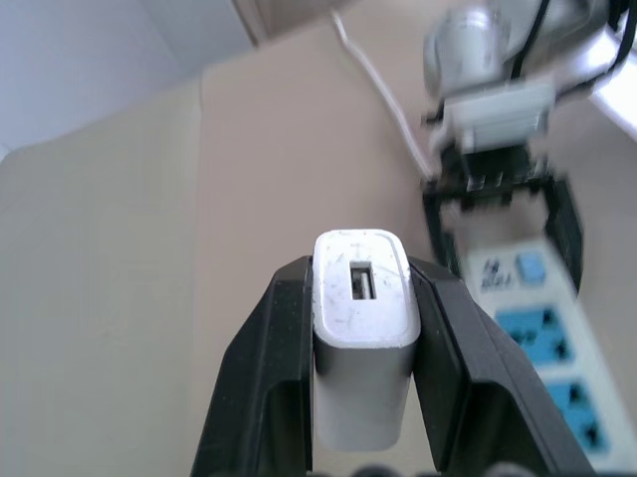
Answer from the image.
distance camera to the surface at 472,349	6.2 centimeters
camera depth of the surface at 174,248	40.6 centimeters
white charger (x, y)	363,339
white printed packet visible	no
